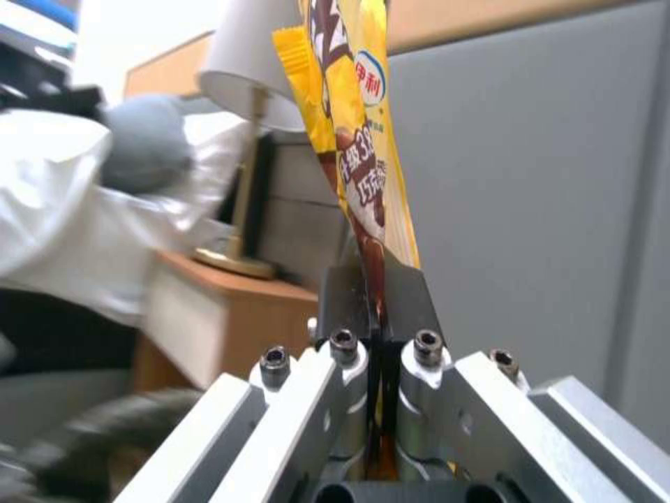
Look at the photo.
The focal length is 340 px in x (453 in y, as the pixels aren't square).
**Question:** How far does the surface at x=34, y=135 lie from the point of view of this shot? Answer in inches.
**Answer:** 25.3 in.

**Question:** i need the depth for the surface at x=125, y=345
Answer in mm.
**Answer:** Roughly 839 mm.

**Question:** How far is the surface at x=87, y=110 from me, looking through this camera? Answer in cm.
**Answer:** Depth: 75.1 cm.

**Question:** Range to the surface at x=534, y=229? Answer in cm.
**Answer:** 44.3 cm from the camera.

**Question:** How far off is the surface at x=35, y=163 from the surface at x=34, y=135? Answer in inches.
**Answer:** roughly 1.9 in

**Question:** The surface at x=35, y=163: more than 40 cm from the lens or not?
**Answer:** Yes.

